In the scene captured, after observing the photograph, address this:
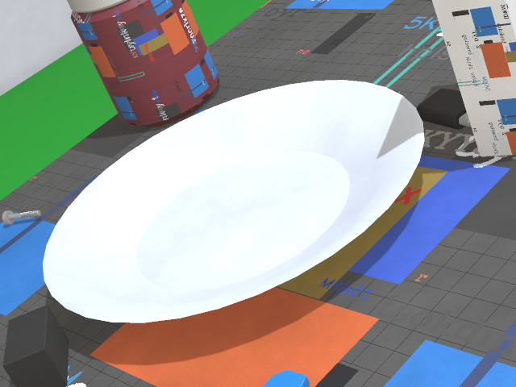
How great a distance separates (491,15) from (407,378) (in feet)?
0.60

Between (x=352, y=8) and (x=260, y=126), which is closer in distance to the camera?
(x=260, y=126)

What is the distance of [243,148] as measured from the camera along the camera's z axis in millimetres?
654

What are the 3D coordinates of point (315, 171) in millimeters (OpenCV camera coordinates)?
(33, -13, 603)

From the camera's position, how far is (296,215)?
1.870 feet

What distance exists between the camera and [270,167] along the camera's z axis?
62.8 cm

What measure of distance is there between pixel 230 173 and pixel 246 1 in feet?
8.04

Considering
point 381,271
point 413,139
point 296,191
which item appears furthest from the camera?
point 296,191

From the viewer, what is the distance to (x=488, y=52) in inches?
20.34

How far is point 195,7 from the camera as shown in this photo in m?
3.15

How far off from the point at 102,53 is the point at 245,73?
11.1cm

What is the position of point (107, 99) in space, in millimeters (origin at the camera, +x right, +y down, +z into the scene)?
(-401, -251, 2778)

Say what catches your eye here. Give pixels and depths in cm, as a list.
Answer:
- bolt [11, 216]: 70.1 cm
- plug [445, 109]: 59.5 cm

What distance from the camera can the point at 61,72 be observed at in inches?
122.39

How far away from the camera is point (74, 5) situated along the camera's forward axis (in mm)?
715

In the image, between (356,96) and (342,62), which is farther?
(342,62)

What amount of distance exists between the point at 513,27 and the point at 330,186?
138 mm

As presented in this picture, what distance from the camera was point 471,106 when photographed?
54.0 centimetres
